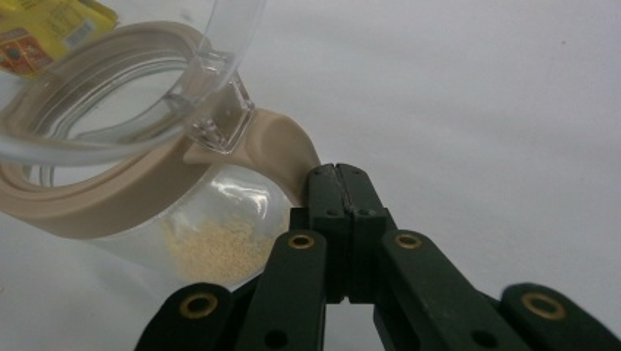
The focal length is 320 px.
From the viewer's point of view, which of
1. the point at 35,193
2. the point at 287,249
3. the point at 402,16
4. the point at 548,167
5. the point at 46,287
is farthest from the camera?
the point at 402,16

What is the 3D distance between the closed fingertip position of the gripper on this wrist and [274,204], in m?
0.072

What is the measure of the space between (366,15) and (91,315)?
265mm

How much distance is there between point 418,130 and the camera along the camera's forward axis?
7.07 inches

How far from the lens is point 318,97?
21.1 cm

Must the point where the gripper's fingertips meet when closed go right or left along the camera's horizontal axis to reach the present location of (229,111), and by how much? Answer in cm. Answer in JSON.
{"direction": "left", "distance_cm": 2.8}

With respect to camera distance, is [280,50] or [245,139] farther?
[280,50]

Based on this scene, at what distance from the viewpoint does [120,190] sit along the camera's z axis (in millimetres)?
80

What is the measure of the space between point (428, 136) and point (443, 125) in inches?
0.45

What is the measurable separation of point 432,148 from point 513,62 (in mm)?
79

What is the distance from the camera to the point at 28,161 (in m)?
0.101

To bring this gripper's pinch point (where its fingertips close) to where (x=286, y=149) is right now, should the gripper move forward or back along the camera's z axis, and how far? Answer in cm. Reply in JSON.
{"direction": "back", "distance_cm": 3.4}

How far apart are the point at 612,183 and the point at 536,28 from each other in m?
0.111

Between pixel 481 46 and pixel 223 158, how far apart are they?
19.3 cm

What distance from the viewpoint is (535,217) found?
142mm

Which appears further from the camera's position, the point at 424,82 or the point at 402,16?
the point at 402,16

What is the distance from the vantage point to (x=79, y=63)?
0.120m

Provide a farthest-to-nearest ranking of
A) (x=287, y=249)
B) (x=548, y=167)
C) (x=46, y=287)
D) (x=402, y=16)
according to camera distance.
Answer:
(x=402, y=16) > (x=46, y=287) > (x=548, y=167) > (x=287, y=249)

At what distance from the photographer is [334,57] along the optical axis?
0.227 m

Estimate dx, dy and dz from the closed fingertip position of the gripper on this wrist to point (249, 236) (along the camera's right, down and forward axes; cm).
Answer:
(-4.1, 2.6, 5.7)

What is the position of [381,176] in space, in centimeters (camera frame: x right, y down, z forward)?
(3.8, 0.1, 17.1)

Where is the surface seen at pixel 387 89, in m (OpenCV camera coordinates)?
(0.049, -0.054, 0.200)

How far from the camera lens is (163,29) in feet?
0.369

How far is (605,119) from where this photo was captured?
0.517 ft

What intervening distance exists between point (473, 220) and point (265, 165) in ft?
0.382

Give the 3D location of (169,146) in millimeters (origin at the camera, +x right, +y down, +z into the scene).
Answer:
(-37, -7, 84)

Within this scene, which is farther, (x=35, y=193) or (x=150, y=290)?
(x=150, y=290)
